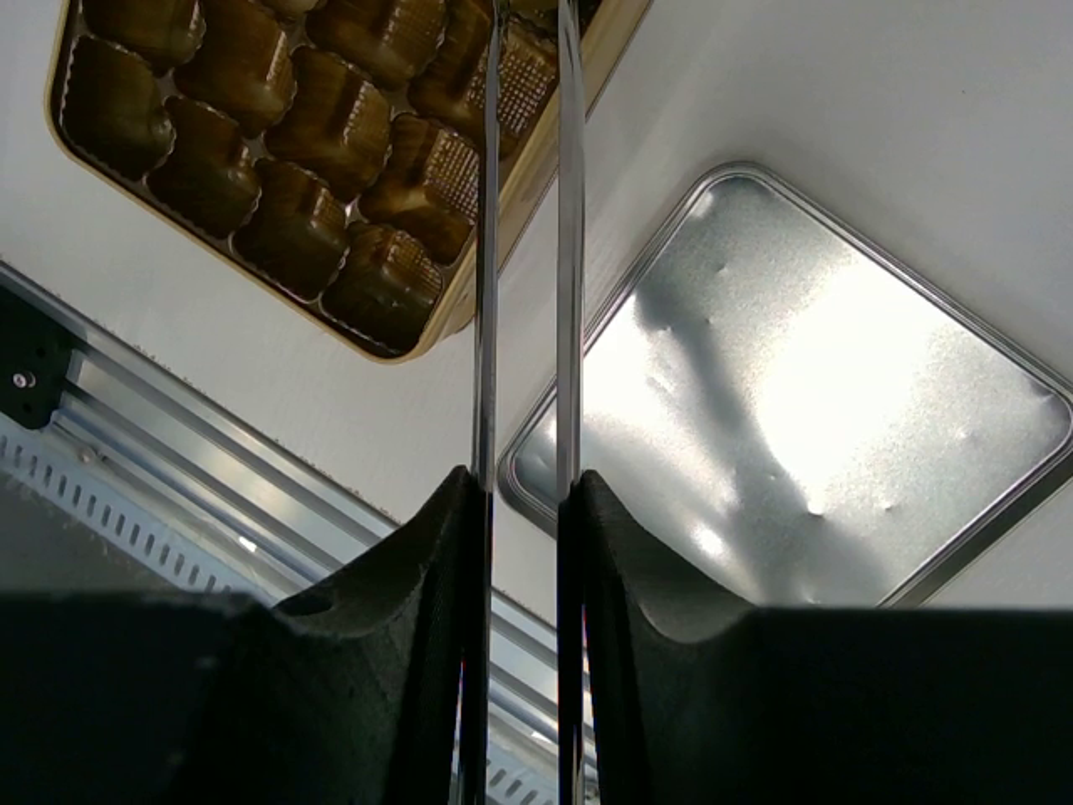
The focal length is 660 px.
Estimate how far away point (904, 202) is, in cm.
24.2
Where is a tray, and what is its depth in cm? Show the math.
Pixel: (802, 418)
Endpoints: (622, 285), (983, 549)
Size in the image = √((983 − 622)² + (549 − 285)²) = 447 px
Real size ≈ 18.9 cm
Depth = focal length × real size ÷ size in the image = 660 × 18.9 ÷ 447 = 27.9 cm
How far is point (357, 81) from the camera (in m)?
0.259
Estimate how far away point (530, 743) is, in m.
0.371
